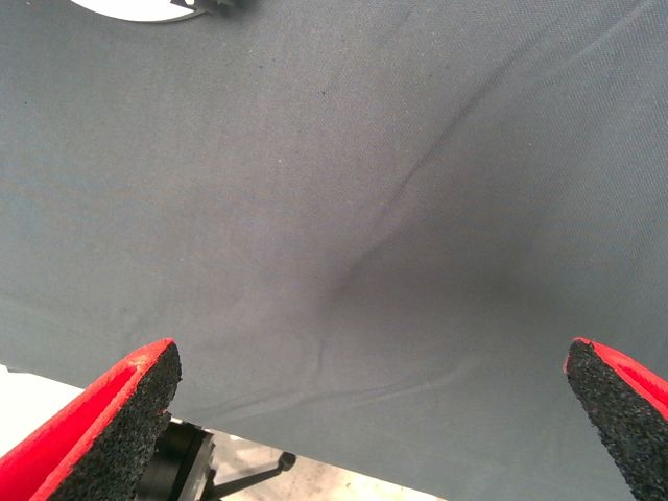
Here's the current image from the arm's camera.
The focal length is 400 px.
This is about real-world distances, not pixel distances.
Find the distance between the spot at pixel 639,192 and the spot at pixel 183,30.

0.224 meters

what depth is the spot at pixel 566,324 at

0.223 meters

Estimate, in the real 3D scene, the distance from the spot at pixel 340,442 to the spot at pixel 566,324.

0.162 meters

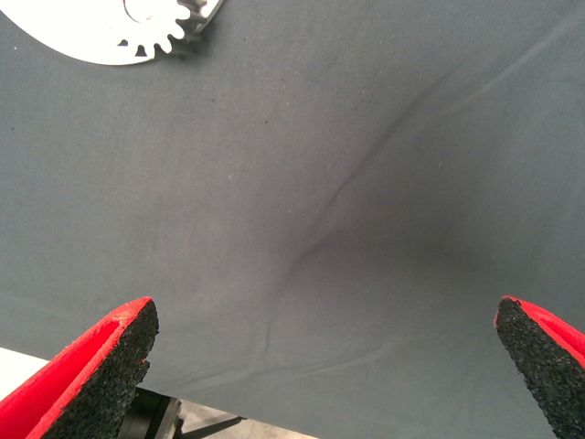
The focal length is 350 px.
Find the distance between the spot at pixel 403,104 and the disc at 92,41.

0.160 meters

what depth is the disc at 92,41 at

0.172 meters

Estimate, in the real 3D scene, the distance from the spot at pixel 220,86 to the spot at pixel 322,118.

0.056 meters

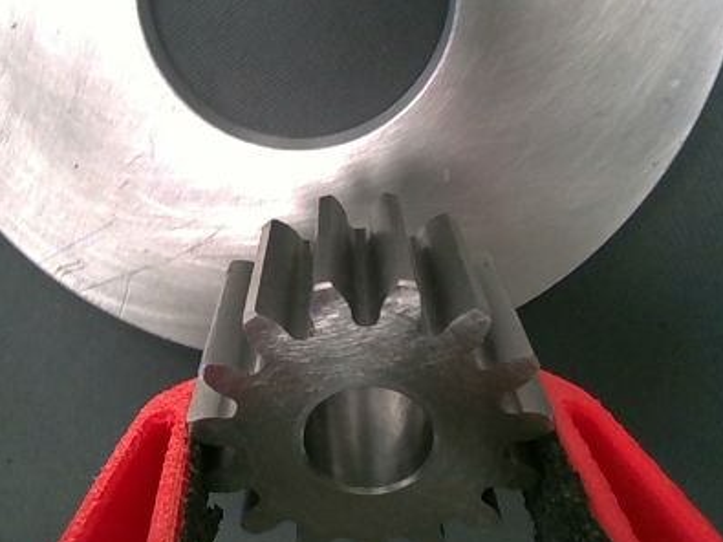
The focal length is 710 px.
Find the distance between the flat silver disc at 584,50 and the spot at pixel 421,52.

0.025 meters

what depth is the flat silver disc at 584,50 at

0.112 meters

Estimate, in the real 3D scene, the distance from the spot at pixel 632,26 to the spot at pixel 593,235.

0.035 meters

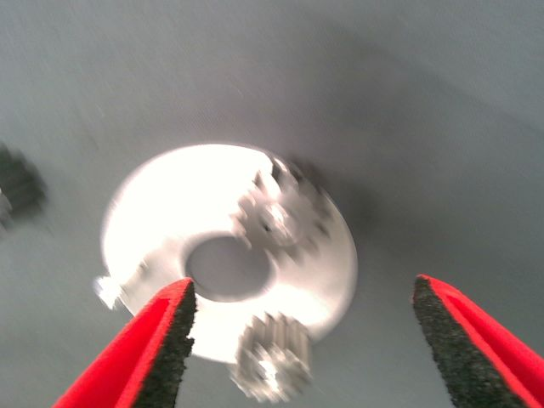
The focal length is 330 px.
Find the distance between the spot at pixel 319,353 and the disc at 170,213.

0.132 meters

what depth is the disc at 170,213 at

0.161 meters

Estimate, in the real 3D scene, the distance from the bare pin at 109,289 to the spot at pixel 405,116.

0.158 meters

